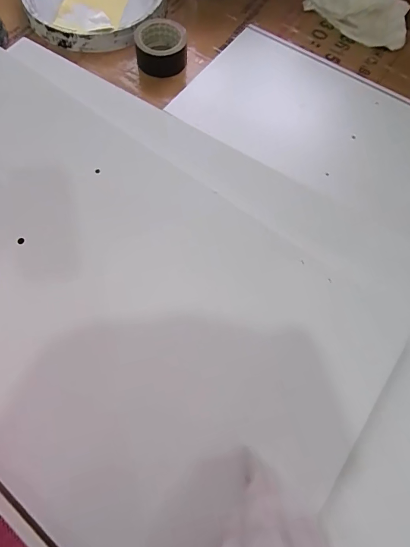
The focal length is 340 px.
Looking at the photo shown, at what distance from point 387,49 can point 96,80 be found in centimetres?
61.9

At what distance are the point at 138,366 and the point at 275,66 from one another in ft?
1.94

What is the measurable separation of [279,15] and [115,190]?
63.8 centimetres

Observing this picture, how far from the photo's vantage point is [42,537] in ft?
0.76

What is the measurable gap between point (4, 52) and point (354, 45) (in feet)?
2.11

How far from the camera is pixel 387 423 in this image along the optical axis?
0.29 meters

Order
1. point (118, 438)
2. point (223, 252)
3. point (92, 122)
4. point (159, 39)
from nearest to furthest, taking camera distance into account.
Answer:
point (118, 438) → point (223, 252) → point (92, 122) → point (159, 39)

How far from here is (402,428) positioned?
0.29 meters

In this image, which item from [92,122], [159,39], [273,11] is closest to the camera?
[92,122]

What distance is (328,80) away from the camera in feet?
2.00

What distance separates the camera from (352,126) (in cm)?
58.8

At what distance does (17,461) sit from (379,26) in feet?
2.85

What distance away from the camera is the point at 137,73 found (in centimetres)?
61.3

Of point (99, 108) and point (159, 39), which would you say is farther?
point (159, 39)

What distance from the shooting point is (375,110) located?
59.3 cm

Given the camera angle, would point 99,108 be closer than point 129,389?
No

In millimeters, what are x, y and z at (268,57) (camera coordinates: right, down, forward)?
(116, -402, 613)

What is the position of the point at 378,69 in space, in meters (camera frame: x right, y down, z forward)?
(0.342, -0.407, 0.671)

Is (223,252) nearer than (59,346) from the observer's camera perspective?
No

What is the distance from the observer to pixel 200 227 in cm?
31.1

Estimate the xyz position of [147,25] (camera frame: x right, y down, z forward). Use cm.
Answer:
(-10.8, -46.1, 59.6)

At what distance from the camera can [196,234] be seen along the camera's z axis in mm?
310

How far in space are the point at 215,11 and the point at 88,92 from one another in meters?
0.52
